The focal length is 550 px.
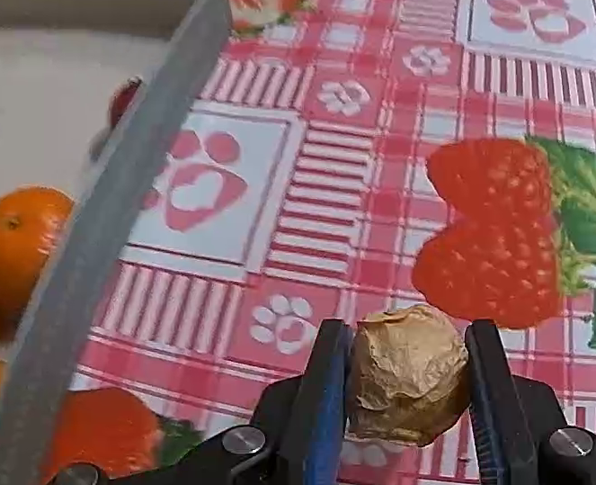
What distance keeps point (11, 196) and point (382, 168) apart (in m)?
0.12

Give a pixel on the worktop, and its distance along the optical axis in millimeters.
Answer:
(583, 81), 204 millimeters

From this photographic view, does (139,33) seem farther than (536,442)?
Yes

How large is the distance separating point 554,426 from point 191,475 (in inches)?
2.28

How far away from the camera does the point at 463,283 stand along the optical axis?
0.17 meters

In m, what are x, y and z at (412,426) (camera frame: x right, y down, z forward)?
(0.022, 0.037, 0.106)

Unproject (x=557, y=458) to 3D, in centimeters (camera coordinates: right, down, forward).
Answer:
(3.7, 3.3, 7.1)

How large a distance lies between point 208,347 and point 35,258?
0.06 metres

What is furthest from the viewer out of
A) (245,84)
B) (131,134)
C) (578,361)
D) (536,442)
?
(245,84)

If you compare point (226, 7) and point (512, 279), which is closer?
point (512, 279)

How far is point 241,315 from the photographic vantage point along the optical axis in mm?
168

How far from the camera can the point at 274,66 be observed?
22.3 cm

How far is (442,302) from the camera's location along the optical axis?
0.533 feet

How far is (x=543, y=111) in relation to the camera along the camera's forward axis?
0.20 m

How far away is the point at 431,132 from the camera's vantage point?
0.20 meters

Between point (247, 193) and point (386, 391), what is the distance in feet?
0.34

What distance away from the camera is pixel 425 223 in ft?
0.58

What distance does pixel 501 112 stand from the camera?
0.651 ft
